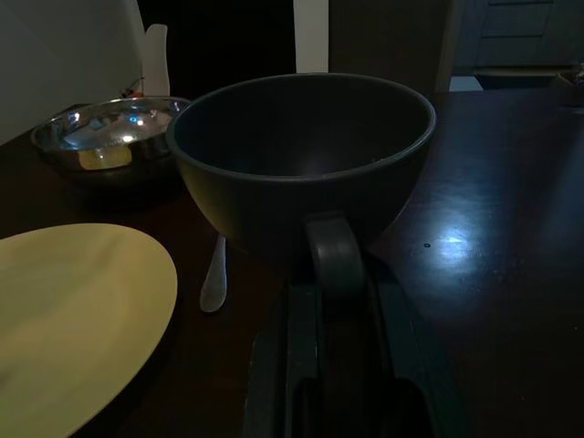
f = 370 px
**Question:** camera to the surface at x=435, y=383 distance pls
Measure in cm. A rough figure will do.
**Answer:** Around 7 centimetres.

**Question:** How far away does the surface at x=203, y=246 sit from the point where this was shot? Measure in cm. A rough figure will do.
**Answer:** Around 31 centimetres.

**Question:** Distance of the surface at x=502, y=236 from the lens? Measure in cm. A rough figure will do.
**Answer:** Around 29 centimetres.

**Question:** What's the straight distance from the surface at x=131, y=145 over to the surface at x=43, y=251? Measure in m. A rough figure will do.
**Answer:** Around 0.11 metres.

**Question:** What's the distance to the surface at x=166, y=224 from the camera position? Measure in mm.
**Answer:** Around 339 millimetres.

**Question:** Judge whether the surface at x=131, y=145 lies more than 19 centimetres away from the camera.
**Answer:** Yes.

